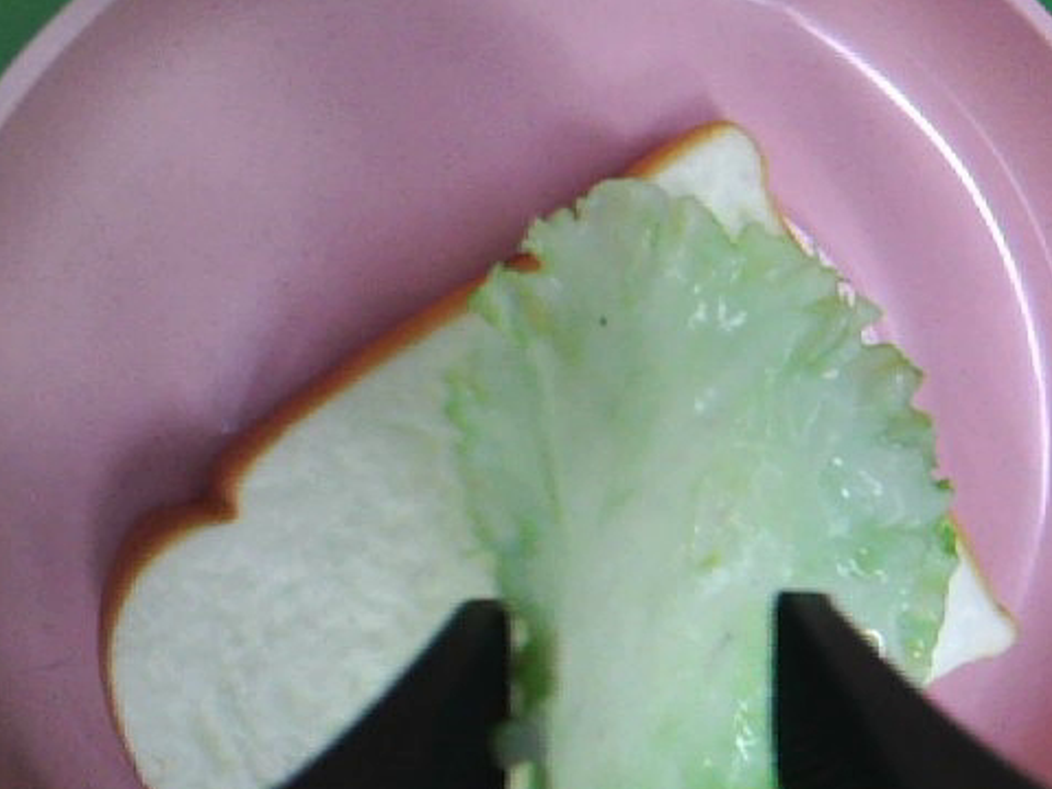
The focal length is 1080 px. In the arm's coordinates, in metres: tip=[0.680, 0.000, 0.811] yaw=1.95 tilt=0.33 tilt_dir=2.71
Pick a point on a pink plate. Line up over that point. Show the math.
Pink plate: at (299, 117)
Where the gripper would land: (532, 516)
Error right in the picture ≈ -0.036 m
Error up in the picture ≈ 0.065 m
Picture right, in the arm's axes = (cos(yaw), sin(yaw)) = (cos(1.95), sin(1.95)) = (-0.370, 0.929)
Picture up, in the arm's axes = (-sin(yaw), cos(yaw)) = (-0.929, -0.370)
Move = error right · picture right + error up · picture up = -0.036 · (-0.370, 0.929) + 0.065 · (-0.929, -0.370) = (-0.047, -0.057) m
New position = tip + move = (0.680, 0.000) + (-0.047, -0.057) = (0.633, -0.057) m
Length of the move = √((-0.047)² + (-0.057)²) = 0.074 m
Lined up before moving (within 0.02 m)? 0.074 ≥ 0.02, so no
